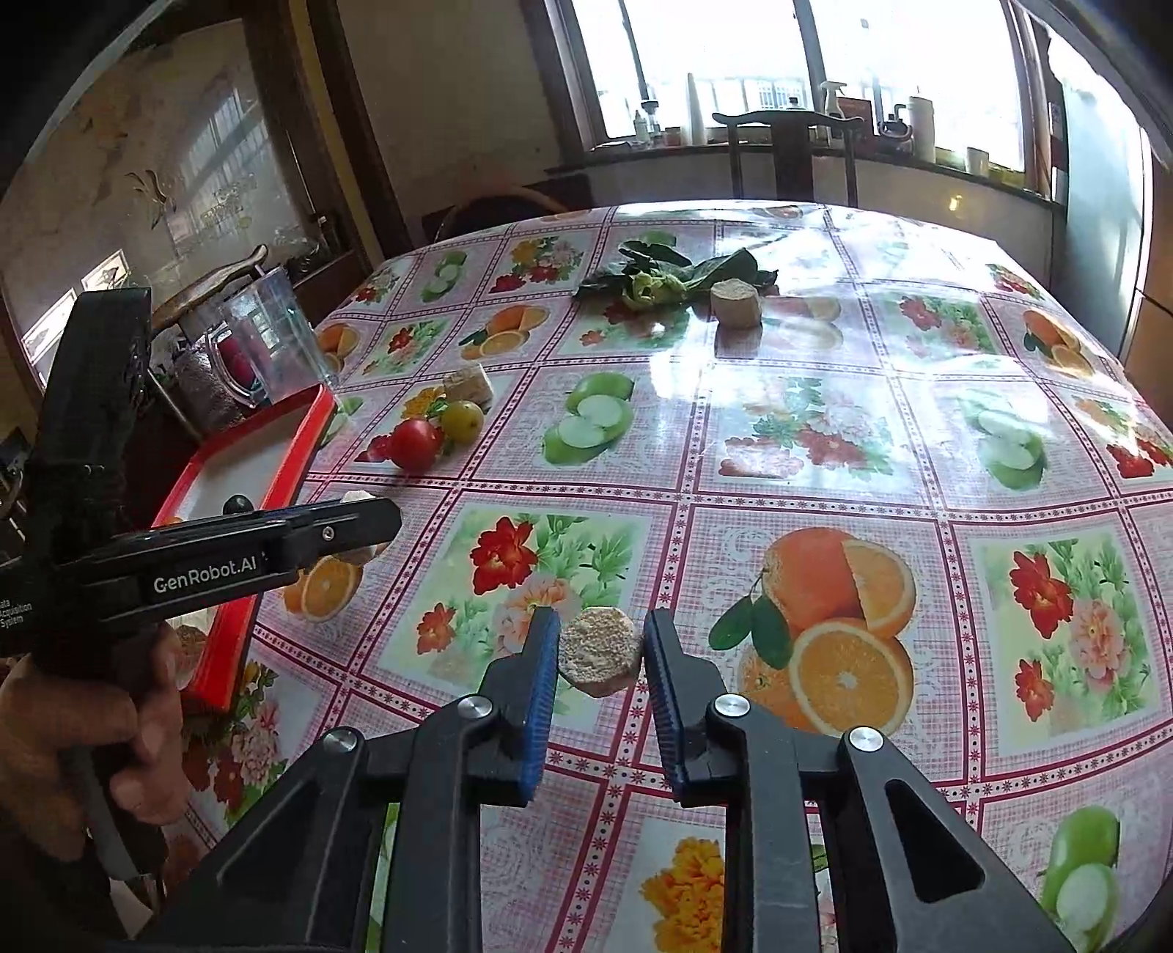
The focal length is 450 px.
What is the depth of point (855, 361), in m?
0.25
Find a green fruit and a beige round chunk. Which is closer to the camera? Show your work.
Green fruit: pixel (605, 382), depth ≈ 28.4 cm
Beige round chunk: pixel (600, 646), depth ≈ 11.8 cm
Depths: 11.8 < 28.4
Answer: beige round chunk
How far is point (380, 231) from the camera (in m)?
1.46
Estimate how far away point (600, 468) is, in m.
0.23
